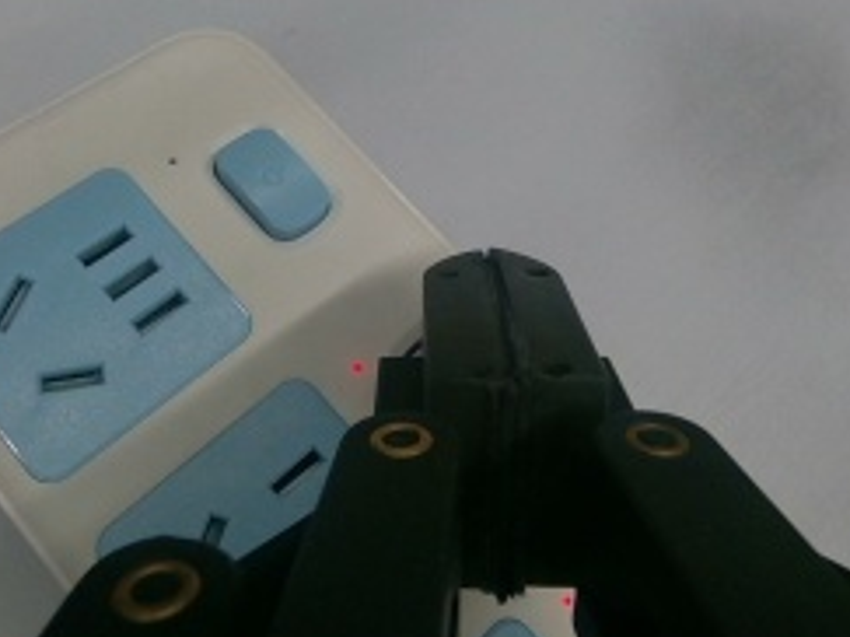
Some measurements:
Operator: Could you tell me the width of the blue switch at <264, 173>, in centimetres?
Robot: Around 1.2 cm.
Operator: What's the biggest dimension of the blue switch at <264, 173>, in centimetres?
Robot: Around 1.9 cm.
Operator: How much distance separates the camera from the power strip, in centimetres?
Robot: Around 10.6 cm.
